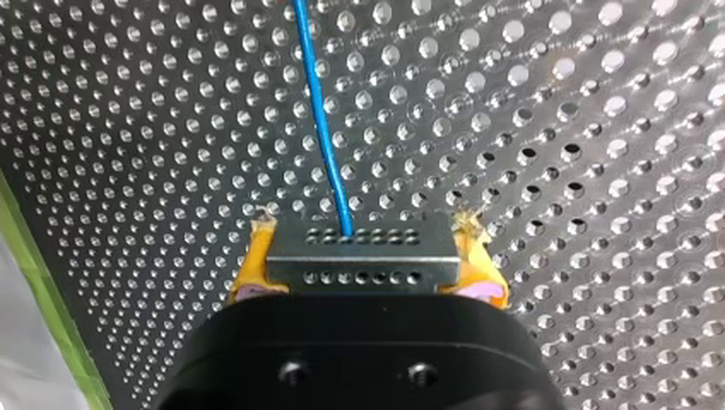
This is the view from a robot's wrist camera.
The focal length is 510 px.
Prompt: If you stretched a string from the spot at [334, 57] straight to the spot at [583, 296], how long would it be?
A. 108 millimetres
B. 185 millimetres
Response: B

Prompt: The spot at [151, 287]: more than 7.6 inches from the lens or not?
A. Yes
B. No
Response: A

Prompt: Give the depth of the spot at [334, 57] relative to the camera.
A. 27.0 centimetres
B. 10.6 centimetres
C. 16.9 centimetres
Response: A

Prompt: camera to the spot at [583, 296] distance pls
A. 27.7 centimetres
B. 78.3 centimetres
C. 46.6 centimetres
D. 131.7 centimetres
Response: A

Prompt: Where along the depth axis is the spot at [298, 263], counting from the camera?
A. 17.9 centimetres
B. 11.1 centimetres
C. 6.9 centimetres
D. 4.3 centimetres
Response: B

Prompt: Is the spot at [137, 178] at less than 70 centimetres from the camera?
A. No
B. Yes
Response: B

